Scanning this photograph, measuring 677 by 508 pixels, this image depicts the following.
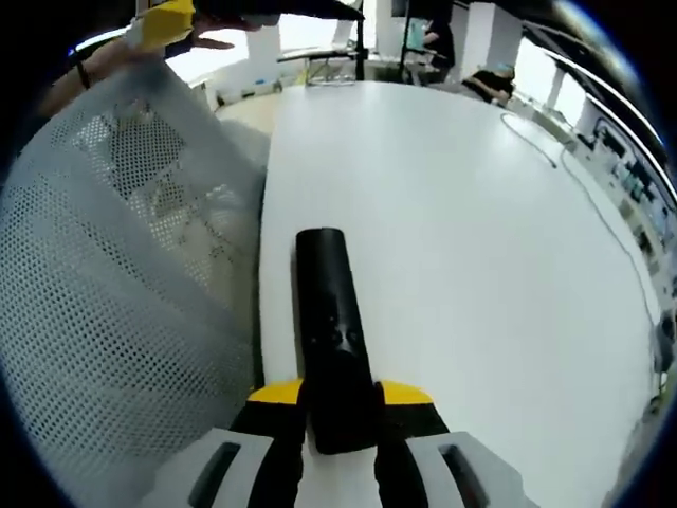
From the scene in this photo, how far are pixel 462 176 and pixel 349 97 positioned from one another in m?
0.353

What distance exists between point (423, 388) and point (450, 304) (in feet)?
0.215

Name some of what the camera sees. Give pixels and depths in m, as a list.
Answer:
- black remote [330,318]: 0.126 m
- white table [476,266]: 0.168 m

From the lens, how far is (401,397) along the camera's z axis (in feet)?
0.273

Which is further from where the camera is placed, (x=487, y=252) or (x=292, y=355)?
(x=487, y=252)

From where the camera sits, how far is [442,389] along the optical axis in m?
0.120

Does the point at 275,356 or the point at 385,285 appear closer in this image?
the point at 275,356

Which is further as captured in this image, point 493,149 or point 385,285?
point 493,149

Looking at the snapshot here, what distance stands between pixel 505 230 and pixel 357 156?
0.196m

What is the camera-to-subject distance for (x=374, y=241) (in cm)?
18.2

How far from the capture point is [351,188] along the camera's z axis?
0.714ft

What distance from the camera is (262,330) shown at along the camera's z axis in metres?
0.146

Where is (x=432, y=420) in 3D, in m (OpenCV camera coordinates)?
(0.035, 0.056, 0.064)

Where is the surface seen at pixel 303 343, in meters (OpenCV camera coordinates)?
(-0.022, 0.043, 0.127)

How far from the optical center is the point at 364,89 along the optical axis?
45.8 cm

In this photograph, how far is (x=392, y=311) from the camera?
0.151m

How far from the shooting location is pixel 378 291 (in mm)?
160

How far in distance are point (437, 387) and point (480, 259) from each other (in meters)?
0.118
